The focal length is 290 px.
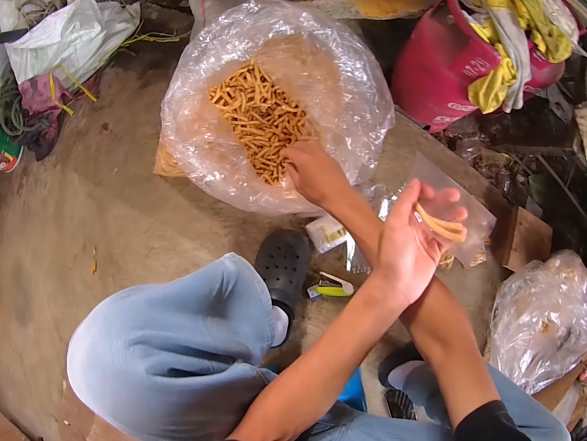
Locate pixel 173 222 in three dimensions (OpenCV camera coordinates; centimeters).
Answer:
(-29.7, 0.3, 67.9)

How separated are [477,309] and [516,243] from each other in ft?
0.710

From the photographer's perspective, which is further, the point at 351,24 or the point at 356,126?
the point at 351,24

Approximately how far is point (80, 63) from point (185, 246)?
2.231ft

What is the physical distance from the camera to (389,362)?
64.6cm

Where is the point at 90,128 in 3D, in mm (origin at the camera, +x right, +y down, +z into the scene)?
(-608, -281, 689)

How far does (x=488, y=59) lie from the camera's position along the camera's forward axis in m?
0.324

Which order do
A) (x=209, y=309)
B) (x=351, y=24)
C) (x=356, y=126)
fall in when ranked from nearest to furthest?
(x=209, y=309), (x=356, y=126), (x=351, y=24)

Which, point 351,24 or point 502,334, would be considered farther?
point 351,24

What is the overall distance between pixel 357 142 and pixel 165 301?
379 mm

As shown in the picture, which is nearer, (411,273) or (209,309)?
(411,273)

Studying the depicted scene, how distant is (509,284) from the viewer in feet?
1.814

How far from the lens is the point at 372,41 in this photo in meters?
0.627

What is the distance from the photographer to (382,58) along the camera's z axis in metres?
0.652

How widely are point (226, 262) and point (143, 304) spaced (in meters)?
0.220

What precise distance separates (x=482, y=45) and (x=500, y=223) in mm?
538

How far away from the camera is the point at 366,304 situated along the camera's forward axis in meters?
0.285

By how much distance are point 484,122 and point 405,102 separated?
0.334m

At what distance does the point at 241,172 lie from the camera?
17.79 inches

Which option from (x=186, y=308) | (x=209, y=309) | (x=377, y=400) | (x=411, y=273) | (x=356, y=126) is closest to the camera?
(x=411, y=273)

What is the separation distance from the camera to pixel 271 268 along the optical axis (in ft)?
2.000

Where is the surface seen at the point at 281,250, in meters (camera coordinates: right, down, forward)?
(-0.026, 0.063, 0.616)

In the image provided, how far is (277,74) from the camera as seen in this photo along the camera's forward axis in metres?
0.507
